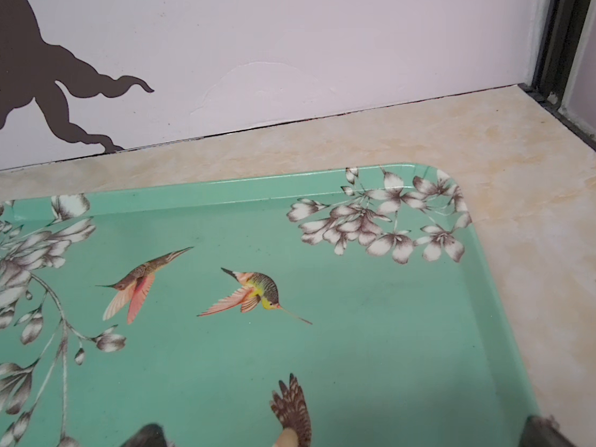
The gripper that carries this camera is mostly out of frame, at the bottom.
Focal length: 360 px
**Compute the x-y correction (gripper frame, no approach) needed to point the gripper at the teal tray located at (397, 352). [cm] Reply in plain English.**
The in-plane displacement from the gripper axis to the teal tray located at (397, 352) amounts to 3.0 centimeters right and 5.7 centimeters down.

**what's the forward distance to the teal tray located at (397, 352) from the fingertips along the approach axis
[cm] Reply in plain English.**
Along where the gripper points, the separation between its tips and the teal tray located at (397, 352) is 9.3 centimeters.

